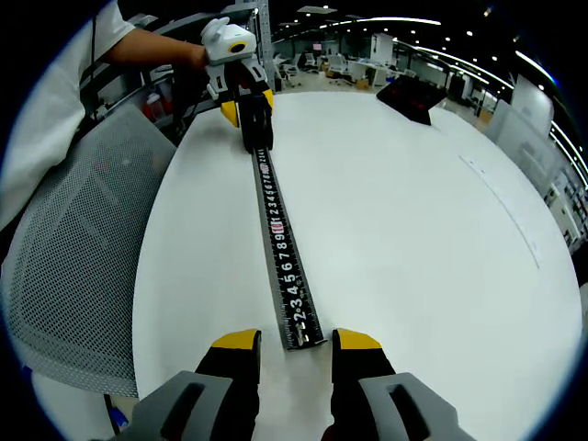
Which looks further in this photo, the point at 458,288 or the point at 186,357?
the point at 458,288

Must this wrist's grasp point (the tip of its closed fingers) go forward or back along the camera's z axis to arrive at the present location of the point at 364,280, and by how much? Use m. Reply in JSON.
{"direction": "forward", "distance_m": 0.027}

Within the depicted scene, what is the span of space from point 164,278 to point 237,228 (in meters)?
0.091

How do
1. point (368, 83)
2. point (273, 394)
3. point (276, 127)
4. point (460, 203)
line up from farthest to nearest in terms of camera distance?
point (368, 83) → point (276, 127) → point (460, 203) → point (273, 394)

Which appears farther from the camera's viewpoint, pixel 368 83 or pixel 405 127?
pixel 368 83

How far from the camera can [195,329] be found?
0.129 metres

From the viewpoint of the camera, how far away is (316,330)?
0.387 ft

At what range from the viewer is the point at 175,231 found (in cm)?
18.7

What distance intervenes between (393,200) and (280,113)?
1.059ft

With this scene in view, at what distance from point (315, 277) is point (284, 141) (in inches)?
8.91

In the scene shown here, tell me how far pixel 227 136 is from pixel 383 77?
4.923 m

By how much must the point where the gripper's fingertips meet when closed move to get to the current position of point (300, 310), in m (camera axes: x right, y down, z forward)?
(-0.001, -0.008, 0.002)

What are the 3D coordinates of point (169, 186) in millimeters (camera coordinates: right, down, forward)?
(-188, -69, 237)

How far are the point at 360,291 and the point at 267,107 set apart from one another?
0.859 ft

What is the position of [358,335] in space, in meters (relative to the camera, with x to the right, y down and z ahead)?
(0.033, 0.055, 0.090)

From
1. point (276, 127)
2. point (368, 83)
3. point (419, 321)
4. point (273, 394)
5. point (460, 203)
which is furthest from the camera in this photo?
point (368, 83)

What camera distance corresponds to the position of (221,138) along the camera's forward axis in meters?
0.315

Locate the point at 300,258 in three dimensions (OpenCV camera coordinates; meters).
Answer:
(0.004, 0.022, 0.166)

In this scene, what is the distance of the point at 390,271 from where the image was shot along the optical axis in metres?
0.155

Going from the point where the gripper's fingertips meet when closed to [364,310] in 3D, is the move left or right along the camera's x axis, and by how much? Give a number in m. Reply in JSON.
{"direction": "right", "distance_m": 0.049}

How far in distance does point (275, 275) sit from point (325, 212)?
84 mm

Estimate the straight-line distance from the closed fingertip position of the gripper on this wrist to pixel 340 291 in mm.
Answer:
41

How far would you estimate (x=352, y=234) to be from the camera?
17.9 cm

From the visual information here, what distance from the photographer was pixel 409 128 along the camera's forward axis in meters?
0.341

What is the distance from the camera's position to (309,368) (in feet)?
0.372

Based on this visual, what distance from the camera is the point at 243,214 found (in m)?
0.197

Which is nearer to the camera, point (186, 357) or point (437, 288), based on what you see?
point (186, 357)
